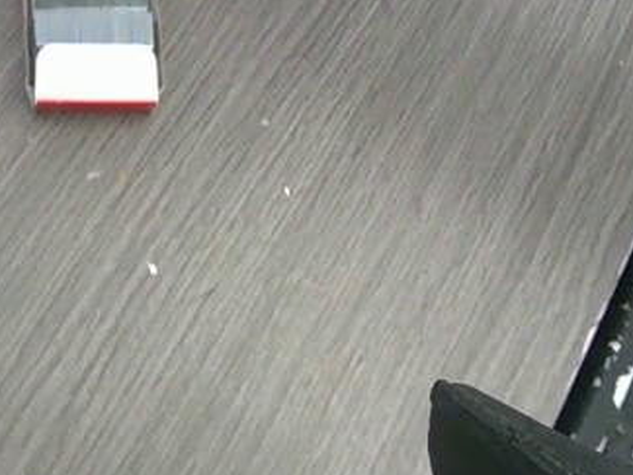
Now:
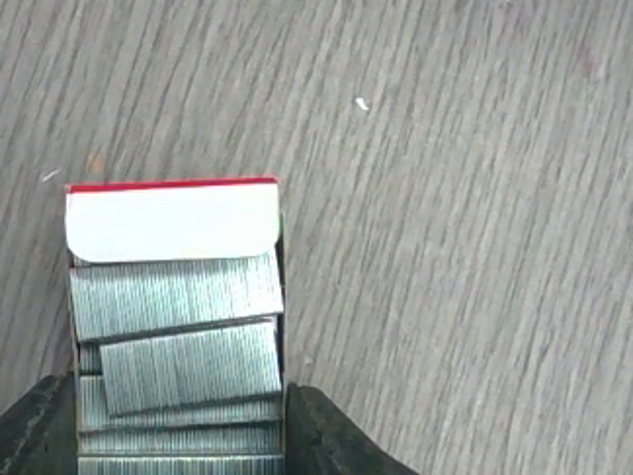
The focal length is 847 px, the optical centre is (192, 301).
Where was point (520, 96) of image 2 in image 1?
[377, 214]
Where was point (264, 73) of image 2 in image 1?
[235, 157]
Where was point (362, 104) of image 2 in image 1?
[287, 191]
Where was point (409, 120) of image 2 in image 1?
[311, 207]
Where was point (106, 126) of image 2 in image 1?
[135, 157]
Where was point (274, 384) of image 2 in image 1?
moved
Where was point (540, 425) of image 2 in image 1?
[348, 402]
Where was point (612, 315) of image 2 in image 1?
[403, 351]
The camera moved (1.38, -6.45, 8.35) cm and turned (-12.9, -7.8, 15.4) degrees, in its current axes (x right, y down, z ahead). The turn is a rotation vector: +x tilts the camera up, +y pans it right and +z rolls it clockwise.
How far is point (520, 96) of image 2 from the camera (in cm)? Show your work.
Same point in image 1: (377, 214)
Lens distortion: small
Without the rotation = (377, 214) rotated by (12.9, 7.8, -15.4) degrees = (456, -61)
Parallax in y = -61 - 96 = -157 px
Pixels from centre = -61 - 301 = -362 px
Depth = (focal length · move down - pixels from centre · move ahead) / parallax = (847 · (-6.45) - (-362) · 8.35) / (-157) = (-5463.15 - (-3022.7)) / (-157) = -2440.45 / (-157) = 15.5 cm
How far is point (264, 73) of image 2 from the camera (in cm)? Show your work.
Same point in image 1: (235, 157)
Lens distortion: small
Without the rotation = (235, 157) rotated by (12.9, 7.8, -15.4) degrees = (288, -75)
Parallax in y = -75 - 73 = -148 px
Pixels from centre = -75 - 301 = -376 px
Depth = (focal length · move down - pixels from centre · move ahead) / parallax = (847 · (-6.45) - (-376) · 8.35) / (-148) = (-5463.15 - (-3139.6)) / (-148) = -2323.55 / (-148) = 15.7 cm
